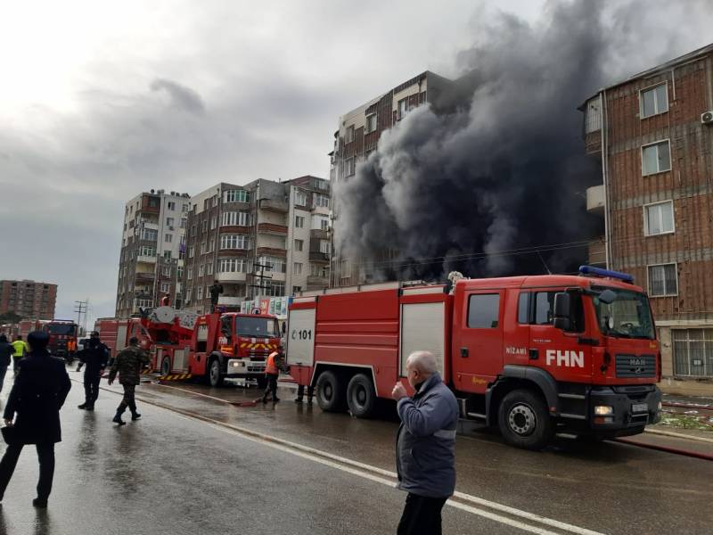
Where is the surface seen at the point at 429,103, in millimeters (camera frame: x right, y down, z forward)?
(4168, -9384, 30266)

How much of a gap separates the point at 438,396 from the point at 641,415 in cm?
585

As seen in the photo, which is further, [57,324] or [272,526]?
[57,324]

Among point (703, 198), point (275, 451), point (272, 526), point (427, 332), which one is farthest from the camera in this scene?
point (703, 198)

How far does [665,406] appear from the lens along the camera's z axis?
47.4ft

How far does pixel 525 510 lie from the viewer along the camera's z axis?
4844mm

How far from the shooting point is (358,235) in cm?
3100

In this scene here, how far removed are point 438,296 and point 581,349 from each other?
2.74 metres

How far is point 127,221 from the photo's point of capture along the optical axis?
78.1 m

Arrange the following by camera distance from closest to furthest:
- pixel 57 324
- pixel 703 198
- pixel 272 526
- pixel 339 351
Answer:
pixel 272 526, pixel 339 351, pixel 703 198, pixel 57 324

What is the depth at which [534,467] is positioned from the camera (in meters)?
6.67

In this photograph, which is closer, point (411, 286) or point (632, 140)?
point (411, 286)

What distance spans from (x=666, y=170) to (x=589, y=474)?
1875 cm

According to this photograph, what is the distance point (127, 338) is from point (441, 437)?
78.2 ft

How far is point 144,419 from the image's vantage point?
9.79 m

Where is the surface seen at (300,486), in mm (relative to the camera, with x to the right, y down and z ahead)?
(-578, 2269, 5469)

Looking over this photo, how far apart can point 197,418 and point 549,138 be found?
23.7 meters

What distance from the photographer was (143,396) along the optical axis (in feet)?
44.7

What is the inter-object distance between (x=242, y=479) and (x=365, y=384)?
5.15 m

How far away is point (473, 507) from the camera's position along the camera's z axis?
191 inches

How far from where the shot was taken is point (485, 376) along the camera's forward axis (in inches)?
330

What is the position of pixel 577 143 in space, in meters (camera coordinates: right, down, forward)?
(11.37, -6.41, 27.19)

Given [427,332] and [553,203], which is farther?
[553,203]
